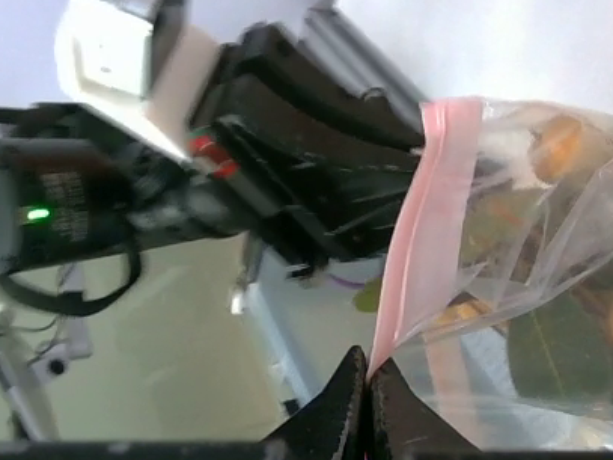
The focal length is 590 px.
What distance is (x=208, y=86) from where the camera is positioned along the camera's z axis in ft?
0.85

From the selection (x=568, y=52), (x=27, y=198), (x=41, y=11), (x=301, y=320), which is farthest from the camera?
(x=301, y=320)

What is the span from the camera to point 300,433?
0.10 metres

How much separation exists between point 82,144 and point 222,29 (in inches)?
21.37

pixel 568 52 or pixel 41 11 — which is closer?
pixel 568 52

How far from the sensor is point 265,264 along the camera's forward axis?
0.92 meters

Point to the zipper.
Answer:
[417, 217]

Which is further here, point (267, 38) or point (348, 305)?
point (348, 305)

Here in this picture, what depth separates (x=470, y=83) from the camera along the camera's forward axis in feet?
1.82

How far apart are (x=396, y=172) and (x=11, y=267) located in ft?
0.56

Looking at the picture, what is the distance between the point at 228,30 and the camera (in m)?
0.77

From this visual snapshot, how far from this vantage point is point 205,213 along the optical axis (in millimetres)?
288

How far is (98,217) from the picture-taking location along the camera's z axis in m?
0.27

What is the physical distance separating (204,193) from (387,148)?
0.286 ft

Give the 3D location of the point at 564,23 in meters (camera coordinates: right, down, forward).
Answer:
(0.204, -0.165, 0.457)

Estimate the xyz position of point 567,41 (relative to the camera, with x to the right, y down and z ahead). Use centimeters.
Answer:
(20.6, -15.1, 45.5)

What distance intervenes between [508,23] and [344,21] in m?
0.26

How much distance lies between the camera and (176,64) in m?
0.25
